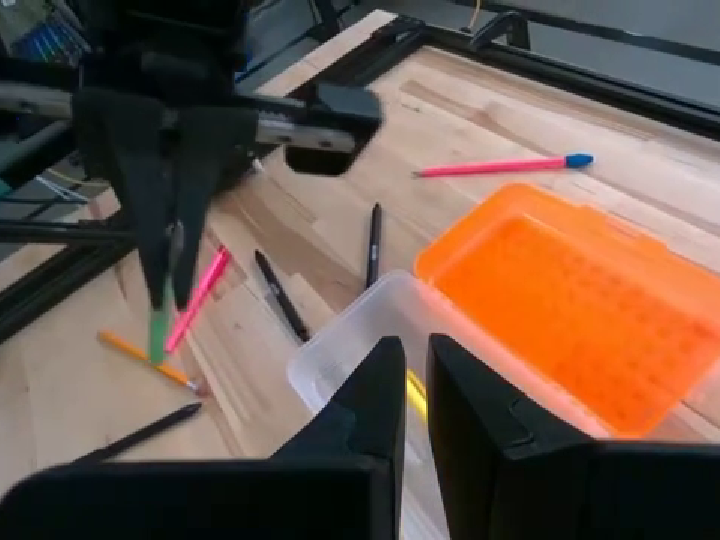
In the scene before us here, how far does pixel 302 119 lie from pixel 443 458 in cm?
17.8

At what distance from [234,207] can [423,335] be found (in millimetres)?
328

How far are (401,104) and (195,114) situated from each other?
49.4 centimetres

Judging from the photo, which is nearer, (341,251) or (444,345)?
(444,345)

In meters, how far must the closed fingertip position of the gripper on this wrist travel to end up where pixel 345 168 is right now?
0.17

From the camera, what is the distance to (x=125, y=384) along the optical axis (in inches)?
19.23

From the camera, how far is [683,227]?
39.0cm

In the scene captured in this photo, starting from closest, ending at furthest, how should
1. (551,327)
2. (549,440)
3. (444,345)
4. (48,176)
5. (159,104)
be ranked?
(549,440) → (444,345) → (159,104) → (551,327) → (48,176)

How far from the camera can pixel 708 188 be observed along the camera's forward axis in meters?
0.40

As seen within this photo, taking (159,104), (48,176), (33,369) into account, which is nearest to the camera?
(159,104)

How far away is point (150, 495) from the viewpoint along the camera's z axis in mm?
35

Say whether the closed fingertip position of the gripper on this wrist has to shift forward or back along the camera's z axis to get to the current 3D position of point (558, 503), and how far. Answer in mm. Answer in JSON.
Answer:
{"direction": "back", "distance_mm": 65}

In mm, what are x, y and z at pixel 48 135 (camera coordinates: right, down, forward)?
(-523, -226, 816)

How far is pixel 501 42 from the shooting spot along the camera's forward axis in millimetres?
632

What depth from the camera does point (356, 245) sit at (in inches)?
19.79

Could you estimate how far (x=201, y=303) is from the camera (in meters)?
0.53

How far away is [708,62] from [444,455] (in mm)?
2244

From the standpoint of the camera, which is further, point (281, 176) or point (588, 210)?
point (281, 176)

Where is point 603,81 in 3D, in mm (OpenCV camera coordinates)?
(259, -200, 510)

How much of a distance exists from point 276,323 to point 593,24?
7.481ft

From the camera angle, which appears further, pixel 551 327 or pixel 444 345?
pixel 551 327

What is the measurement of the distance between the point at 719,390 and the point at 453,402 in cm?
32.6

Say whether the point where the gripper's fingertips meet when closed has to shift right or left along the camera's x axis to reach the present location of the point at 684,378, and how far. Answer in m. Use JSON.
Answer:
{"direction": "right", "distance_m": 0.202}

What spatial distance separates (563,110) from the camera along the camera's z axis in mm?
524

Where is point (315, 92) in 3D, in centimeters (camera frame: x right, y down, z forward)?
(-2.0, -7.9, 21.5)

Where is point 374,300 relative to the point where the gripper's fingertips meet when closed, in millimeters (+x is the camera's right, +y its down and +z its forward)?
(0, 7, 301)

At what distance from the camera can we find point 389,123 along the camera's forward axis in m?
0.62
